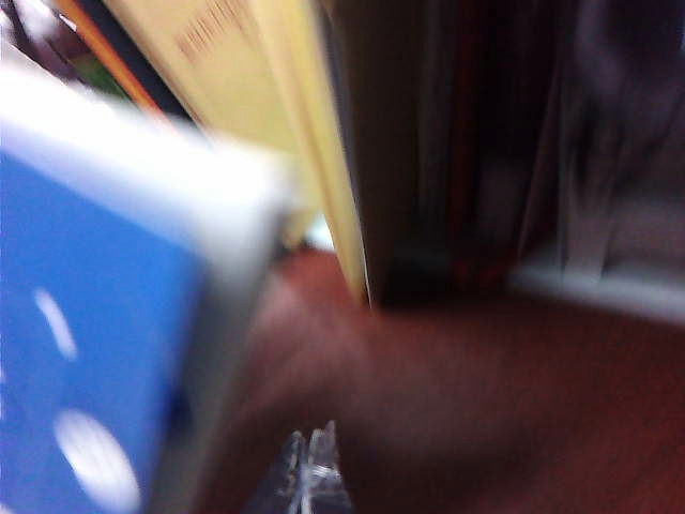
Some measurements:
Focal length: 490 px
Between the yellow book @ 248,94 and the point at 318,49, the greater distance from the camera belongs to the yellow book @ 248,94.
The camera is separated from the point at 367,271 by 278 mm.
From the lens, the point at 659,46 is about 164 mm away.
The point at 106,57 sits 255 mm from the camera.
For the point at 629,244 versus the point at 336,422, closer to the camera is the point at 629,244.
The point at 519,115 appears at a camera distance of 219 mm.
The distance of the yellow book @ 248,94 from the point at 659,46 is about 216 mm.
